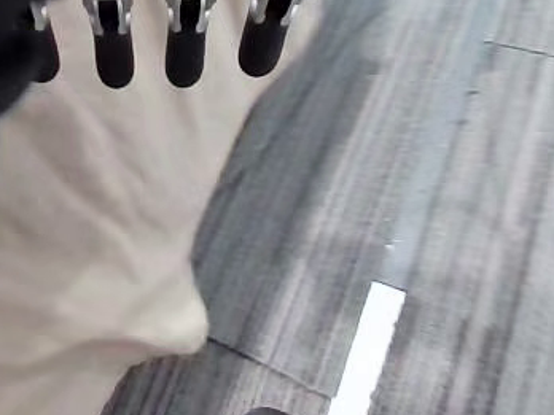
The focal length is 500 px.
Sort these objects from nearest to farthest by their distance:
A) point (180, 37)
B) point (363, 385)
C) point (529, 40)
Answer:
point (180, 37) → point (363, 385) → point (529, 40)

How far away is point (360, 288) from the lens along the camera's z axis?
58.5 cm

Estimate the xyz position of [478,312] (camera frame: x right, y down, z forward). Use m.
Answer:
(0.203, 0.108, 0.576)

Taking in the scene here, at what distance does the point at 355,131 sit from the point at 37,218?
1.576ft

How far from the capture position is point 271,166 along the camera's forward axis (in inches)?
24.67

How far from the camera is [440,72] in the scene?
26.16 inches

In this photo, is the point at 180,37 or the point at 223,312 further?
the point at 223,312

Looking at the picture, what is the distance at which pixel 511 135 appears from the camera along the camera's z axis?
634 mm

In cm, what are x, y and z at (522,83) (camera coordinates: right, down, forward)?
(28.5, -14.9, 65.6)

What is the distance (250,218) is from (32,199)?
40.7cm

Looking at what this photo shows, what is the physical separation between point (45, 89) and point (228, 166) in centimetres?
42.7

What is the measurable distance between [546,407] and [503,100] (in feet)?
1.098

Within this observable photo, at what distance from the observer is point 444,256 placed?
0.594 metres

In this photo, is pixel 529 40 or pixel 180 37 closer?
pixel 180 37

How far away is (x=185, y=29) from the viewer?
6.71 inches

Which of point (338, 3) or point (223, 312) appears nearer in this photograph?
point (223, 312)

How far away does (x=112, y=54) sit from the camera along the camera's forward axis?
0.170 meters

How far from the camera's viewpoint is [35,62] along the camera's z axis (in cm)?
6.4

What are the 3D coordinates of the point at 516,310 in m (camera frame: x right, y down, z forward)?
(0.238, 0.105, 0.576)

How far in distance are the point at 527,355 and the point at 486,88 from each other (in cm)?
30.5

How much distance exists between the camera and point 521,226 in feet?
1.974

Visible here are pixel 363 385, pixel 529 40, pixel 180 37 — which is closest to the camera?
pixel 180 37

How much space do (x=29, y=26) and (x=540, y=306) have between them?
0.600m
